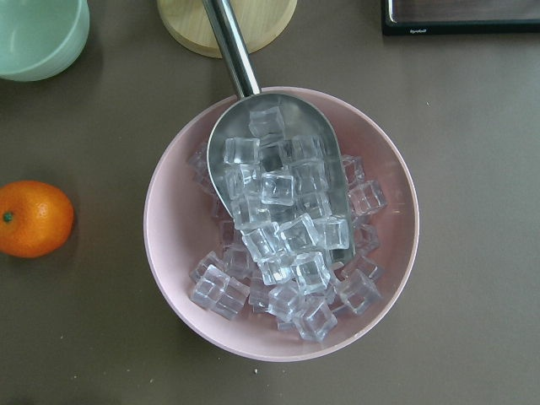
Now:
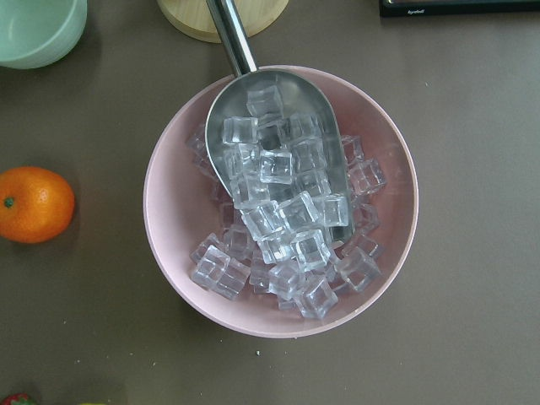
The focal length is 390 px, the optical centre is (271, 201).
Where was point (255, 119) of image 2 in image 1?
[257, 140]
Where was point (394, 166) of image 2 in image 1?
[395, 189]
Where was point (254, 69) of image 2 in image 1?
[257, 91]
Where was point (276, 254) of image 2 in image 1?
[276, 275]
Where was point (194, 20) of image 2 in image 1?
[196, 35]
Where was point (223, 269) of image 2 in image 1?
[222, 289]
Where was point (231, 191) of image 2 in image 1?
[232, 212]
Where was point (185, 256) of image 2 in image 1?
[184, 274]
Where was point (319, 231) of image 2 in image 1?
[319, 254]
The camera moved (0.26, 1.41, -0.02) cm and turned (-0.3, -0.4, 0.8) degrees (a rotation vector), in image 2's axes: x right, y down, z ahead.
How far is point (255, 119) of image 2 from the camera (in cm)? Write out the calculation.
Match in image 1: (257, 140)
Lens distortion: small
With the camera's turn undone = (257, 140) rotated by (0.3, 0.4, -0.8) degrees = (259, 138)
Disparity in y = 138 - 119 = 19 px
Pixels from centre = 138 - 201 = -63 px
Depth = (focal length * move down - pixels from centre * move ahead) / disparity = (390 * 1.41 - (-63) * (-0.02)) / 19 = (549.9 - 1.26) / 19 = 548.64 / 19 = 28.9 cm
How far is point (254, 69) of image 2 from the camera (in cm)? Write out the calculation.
Match in image 1: (257, 91)
Lens distortion: small
With the camera's turn undone = (257, 91) rotated by (0.3, 0.4, -0.8) degrees = (258, 89)
Disparity in y = 89 - 69 = 20 px
Pixels from centre = 89 - 201 = -112 px
Depth = (focal length * move down - pixels from centre * move ahead) / disparity = (390 * 1.41 - (-112) * (-0.02)) / 20 = (549.9 - 2.24) / 20 = 547.66 / 20 = 27.4 cm
